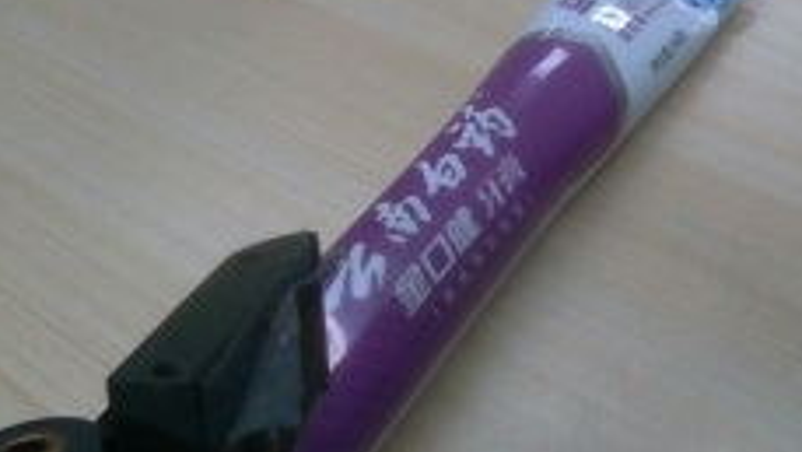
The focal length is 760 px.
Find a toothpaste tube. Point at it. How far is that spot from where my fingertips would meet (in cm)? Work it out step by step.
Where the fingertips would meet: at (566, 271), depth ~ 11.2 cm
Toothpaste tube: at (635, 12), depth ~ 17.6 cm
Forward = object depth - fingertip depth = 17.6 - 11.2 = 6.4 cm
Right of the fingertips ~ 2.1 cm
Down from the fingertips ~ -5.6 cm
Total distance = sqrt(forward**2 + right**2 + down**2) = sqrt(6.4**2 + 2.1**2 + (-5.6)**2) = 8.8 cm
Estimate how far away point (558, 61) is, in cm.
16.0
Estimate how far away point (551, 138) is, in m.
0.150
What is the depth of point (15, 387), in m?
0.152
